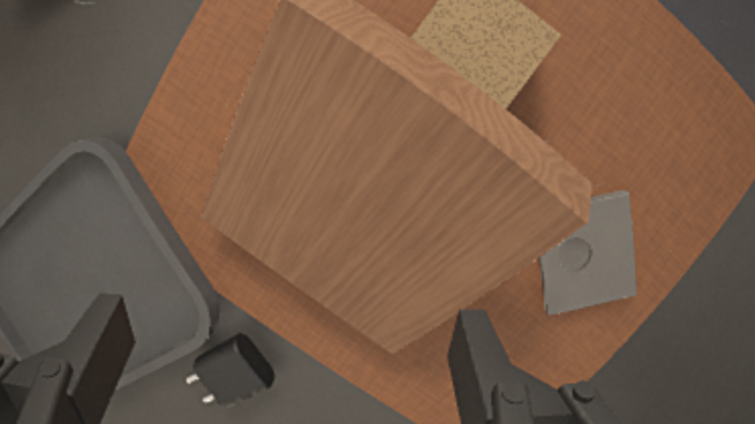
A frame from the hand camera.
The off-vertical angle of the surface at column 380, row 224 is 59 deg.
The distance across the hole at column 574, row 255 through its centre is 20 millimetres.
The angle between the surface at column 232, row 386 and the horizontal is 2 deg.
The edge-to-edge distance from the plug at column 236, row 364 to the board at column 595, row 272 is 178 millimetres.
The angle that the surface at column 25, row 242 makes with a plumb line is 90 deg.
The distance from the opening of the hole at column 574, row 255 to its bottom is 4 millimetres.
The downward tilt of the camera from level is 75 deg.
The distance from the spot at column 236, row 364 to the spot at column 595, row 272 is 224 millimetres.
